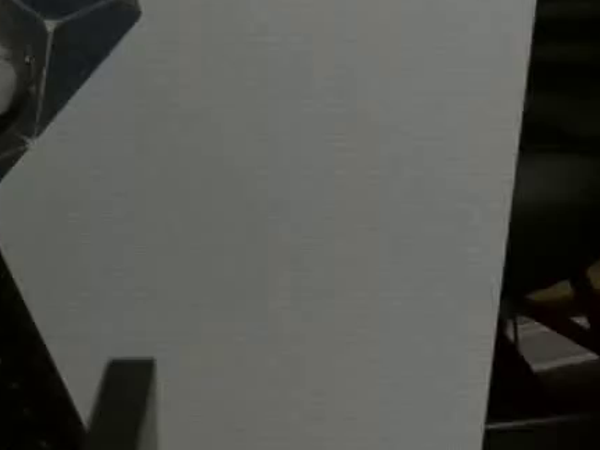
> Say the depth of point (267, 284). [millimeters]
About 566 mm
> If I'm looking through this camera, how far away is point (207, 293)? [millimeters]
About 559 mm
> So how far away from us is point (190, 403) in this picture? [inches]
About 23.6 in
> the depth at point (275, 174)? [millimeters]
About 527 mm
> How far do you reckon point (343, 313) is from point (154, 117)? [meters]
About 0.173 m
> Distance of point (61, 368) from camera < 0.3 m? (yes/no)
No
